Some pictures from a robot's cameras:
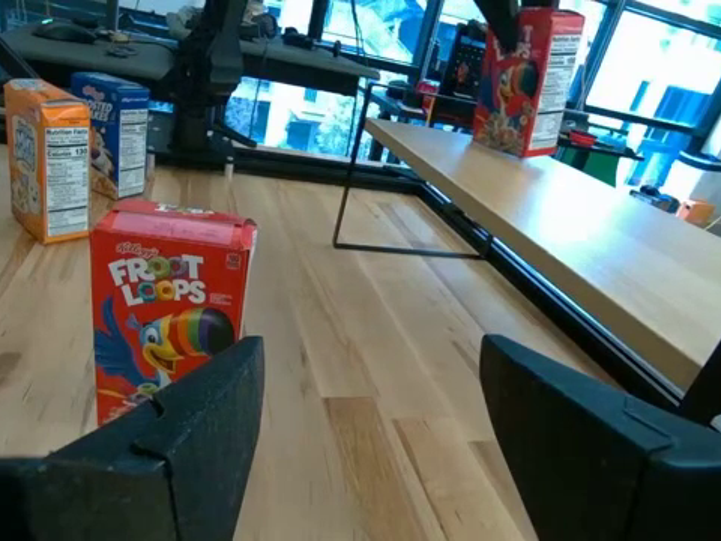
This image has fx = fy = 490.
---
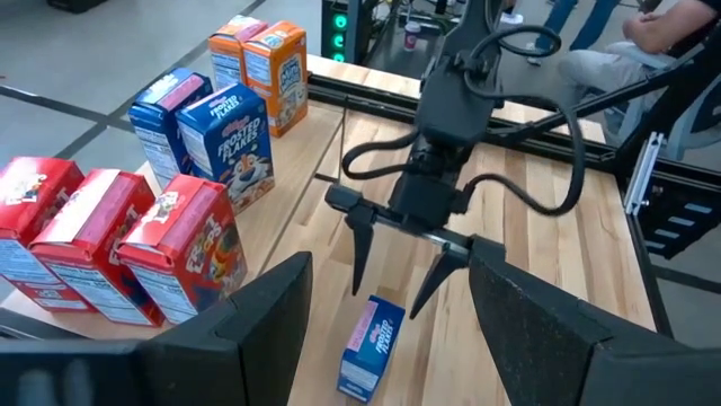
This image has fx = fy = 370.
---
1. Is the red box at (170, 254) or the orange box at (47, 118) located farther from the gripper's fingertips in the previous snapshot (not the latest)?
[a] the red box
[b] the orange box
b
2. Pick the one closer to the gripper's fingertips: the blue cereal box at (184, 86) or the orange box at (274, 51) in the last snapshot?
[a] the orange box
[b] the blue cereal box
b
